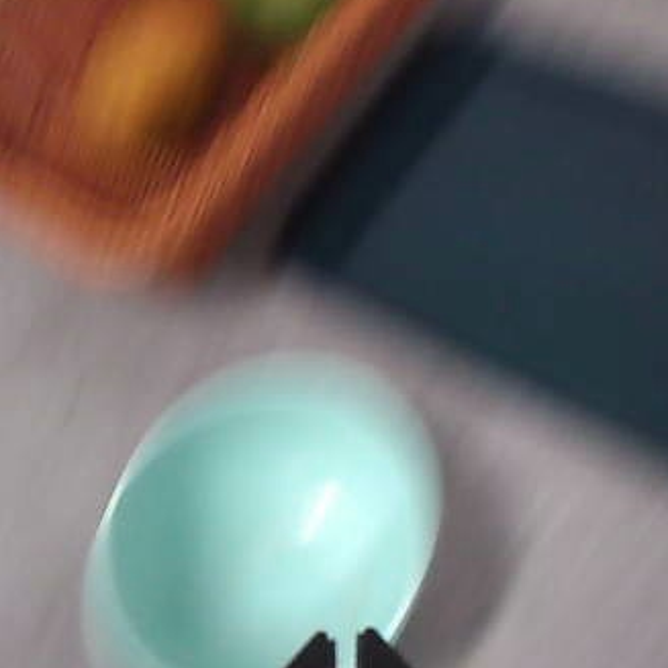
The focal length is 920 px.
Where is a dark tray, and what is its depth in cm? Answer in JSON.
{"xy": [652, 262], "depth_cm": 39.1}
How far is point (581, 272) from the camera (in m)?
0.396
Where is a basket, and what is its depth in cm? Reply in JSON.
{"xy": [162, 178], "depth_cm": 46.8}
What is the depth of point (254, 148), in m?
0.393
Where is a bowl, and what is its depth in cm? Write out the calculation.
Location: (264, 538)
Edge pixels: (85, 636), (426, 435)
Size in the image = √((426 − 85)² + (636 − 435)²) = 396 px
Physical size ≈ 16.2 cm
Distance = focal length × physical size / size in the image = 920 × 16.2 / 396 = 37.6 cm
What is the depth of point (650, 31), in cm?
45.0
